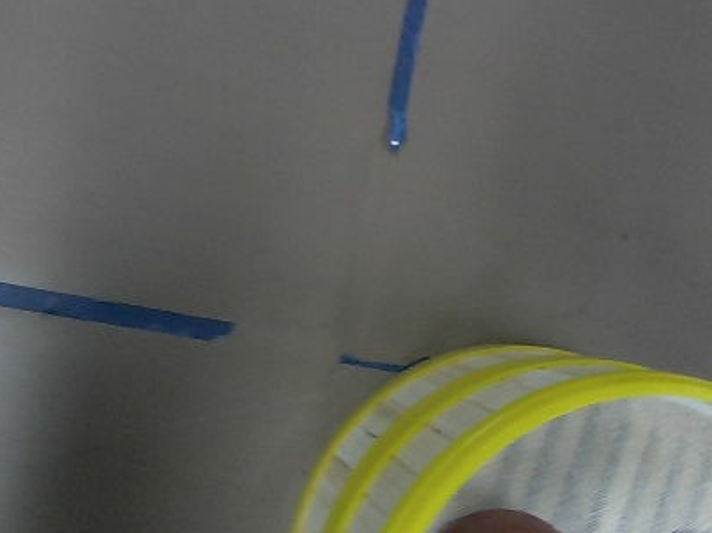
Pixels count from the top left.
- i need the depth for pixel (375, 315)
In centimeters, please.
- 42.8 centimetres
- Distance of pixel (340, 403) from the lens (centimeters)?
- 42.6 centimetres
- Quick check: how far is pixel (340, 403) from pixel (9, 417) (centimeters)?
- 16.2 centimetres
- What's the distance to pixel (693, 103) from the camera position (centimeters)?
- 45.8 centimetres
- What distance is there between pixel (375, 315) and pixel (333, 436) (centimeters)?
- 6.7 centimetres
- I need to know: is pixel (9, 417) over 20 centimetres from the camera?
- yep
